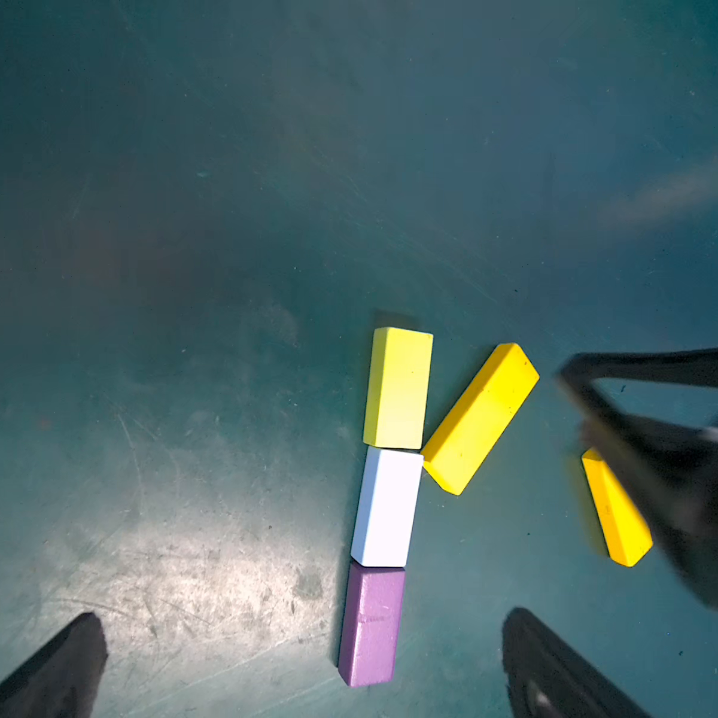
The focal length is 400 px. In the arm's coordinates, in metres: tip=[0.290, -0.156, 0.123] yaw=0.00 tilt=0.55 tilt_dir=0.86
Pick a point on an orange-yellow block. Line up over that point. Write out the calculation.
Orange-yellow block: at (475, 422)
Going straight down, the gripper lands at: (220, 475)
Gap right in the picture ≈ 0.144 m
Gap up in the picture ≈ 0.017 m
Picture right, in the arm's axes = (cos(yaw), sin(yaw)) = (cos(0.00), sin(0.00)) = (1.000, 0.000)
Picture up, in the arm's axes = (-sin(yaw), cos(yaw)) = (0.000, 1.000)
Move = gap right × picture right + gap up × picture up = 0.144 × (1.000, 0.000) + 0.017 × (0.000, 1.000) = (0.144, 0.017) m
Goal = tip + move = (0.290, -0.156) + (0.144, 0.017) = (0.434, -0.139) m
Distance to move = √(0.144² + 0.017²) = 0.145 m
Already lined up (within 0.02 m)? 0.145 ≥ 0.02, so no
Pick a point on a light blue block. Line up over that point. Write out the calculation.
Light blue block: at (391, 477)
Going straight down, the gripper lands at: (220, 475)
Gap right in the picture ≈ 0.088 m
Gap up in the picture ≈ -0.007 m
Picture right, in the arm's axes = (cos(yaw), sin(yaw)) = (cos(0.00), sin(0.00)) = (1.000, 0.000)
Picture up, in the arm's axes = (-sin(yaw), cos(yaw)) = (0.000, 1.000)
Move = gap right × picture right + gap up × picture up = 0.088 × (1.000, 0.000) + (-0.007) × (0.000, 1.000) = (0.088, -0.007) m
Goal = tip + move = (0.290, -0.156) + (0.088, -0.007) = (0.378, -0.163) m
Distance to move = √(0.088² + (-0.007)²) = 0.088 m
Already lined up (within 0.02 m)? 0.088 ≥ 0.02, so no
